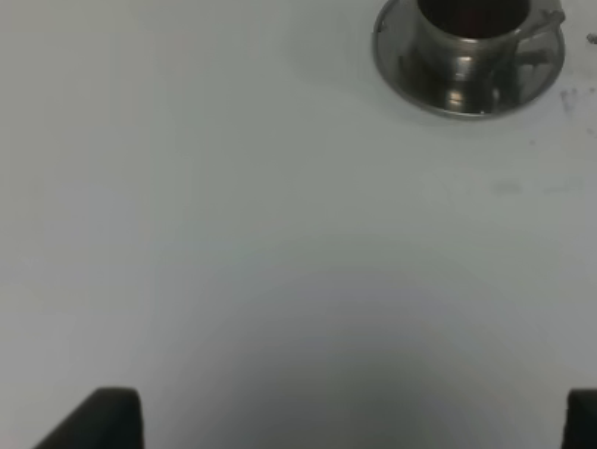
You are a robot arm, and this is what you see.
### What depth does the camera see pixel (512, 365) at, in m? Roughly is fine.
about 0.37 m

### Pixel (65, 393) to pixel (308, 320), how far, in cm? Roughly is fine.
about 10 cm

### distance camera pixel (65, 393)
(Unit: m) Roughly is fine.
about 0.37 m

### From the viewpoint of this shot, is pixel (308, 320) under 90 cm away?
yes

